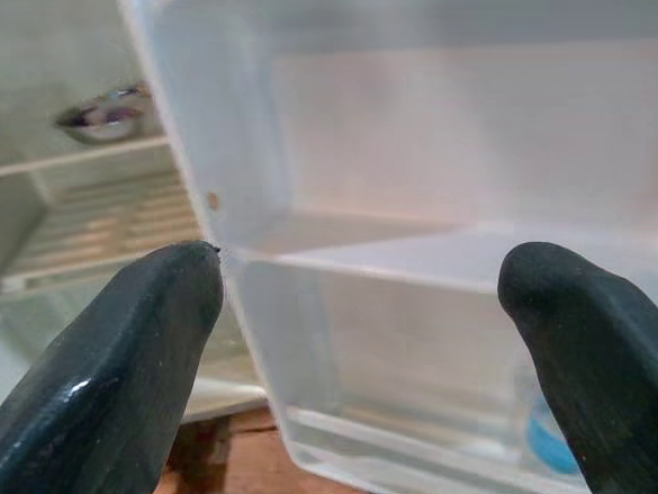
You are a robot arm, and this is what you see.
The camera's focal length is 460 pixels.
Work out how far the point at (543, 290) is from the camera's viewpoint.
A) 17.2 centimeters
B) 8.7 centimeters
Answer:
B)
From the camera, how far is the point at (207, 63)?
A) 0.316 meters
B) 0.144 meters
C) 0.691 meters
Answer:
A)
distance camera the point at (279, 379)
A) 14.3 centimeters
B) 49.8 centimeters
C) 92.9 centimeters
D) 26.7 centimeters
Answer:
B)
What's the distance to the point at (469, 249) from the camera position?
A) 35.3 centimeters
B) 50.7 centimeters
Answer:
A)
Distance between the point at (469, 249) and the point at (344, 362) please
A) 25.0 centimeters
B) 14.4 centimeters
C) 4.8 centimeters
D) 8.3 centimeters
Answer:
A)
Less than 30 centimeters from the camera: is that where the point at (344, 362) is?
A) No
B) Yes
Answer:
A)
